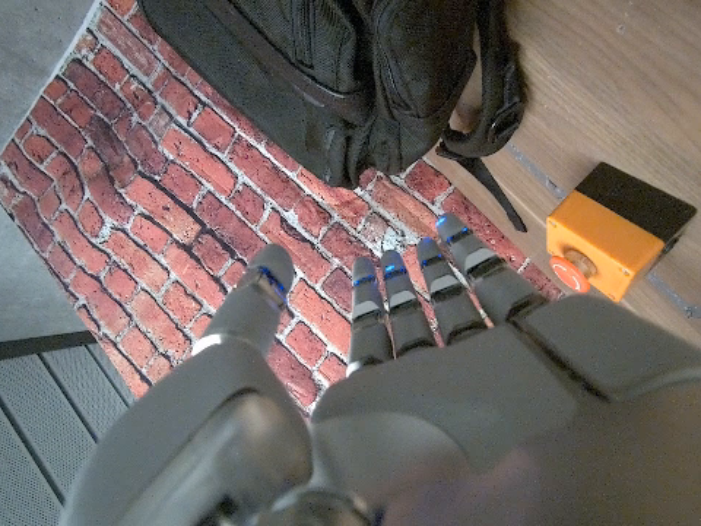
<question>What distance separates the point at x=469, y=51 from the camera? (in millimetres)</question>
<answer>around 215 millimetres</answer>
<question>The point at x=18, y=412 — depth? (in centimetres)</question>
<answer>around 129.1 centimetres</answer>
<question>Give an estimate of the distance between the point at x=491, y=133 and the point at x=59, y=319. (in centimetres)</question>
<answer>around 196.1 centimetres</answer>
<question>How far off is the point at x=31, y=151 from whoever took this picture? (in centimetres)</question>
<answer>around 92.4 centimetres</answer>
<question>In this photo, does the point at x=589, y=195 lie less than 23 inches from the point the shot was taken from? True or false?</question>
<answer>true</answer>
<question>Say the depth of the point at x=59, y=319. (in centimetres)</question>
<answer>around 156.3 centimetres</answer>
